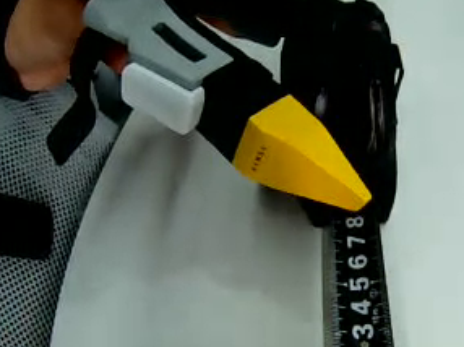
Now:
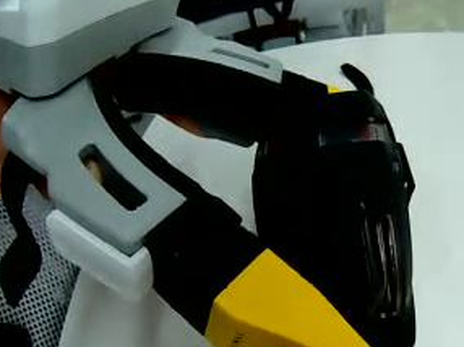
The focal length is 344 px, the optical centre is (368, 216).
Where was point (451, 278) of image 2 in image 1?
[439, 170]
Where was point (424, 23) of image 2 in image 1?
out of view
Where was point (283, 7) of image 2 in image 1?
out of view
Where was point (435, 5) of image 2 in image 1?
out of view
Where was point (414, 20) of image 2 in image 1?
out of view
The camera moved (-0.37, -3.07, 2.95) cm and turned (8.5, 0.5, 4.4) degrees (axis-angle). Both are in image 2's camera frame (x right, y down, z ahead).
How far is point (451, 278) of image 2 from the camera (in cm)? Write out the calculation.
Match in image 1: (439, 170)
Lens distortion: small
With the camera's turn undone = (439, 170) rotated by (-8.5, -0.5, -4.4) degrees = (433, 216)
Parallax in y = 216 - 278 = -62 px
Pixels from centre = 216 - 216 = 0 px
Depth = (focal length · move down - pixels from centre · move ahead) / parallax = (344 · (-3.07) - 0 · 2.95) / (-62) = (-1056.08 - 0) / (-62) = -1056.08 / (-62) = 17.0 cm
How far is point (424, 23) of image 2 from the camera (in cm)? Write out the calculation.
Match in image 1: out of view, so can't triangulate
Depth by eye ≈ 223.4 cm
